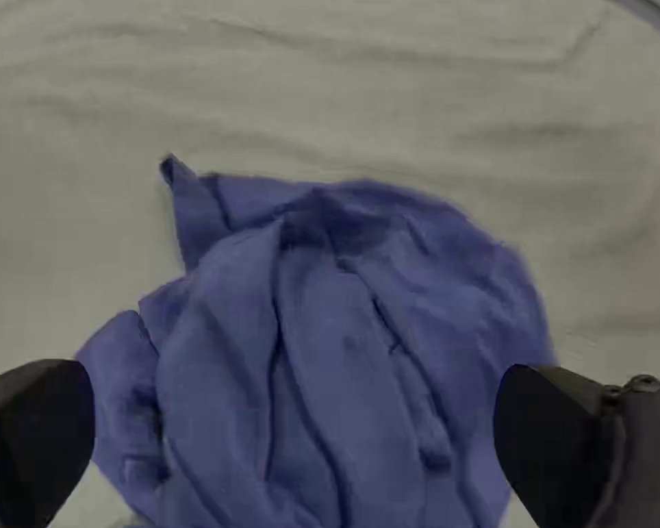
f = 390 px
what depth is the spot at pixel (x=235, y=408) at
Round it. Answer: 0.13 m
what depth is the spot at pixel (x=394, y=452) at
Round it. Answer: 0.14 m
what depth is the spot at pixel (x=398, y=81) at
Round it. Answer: 0.32 m
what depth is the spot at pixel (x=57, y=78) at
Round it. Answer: 0.25 m
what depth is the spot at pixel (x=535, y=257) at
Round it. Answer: 0.24 m
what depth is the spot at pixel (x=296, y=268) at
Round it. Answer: 0.16 m
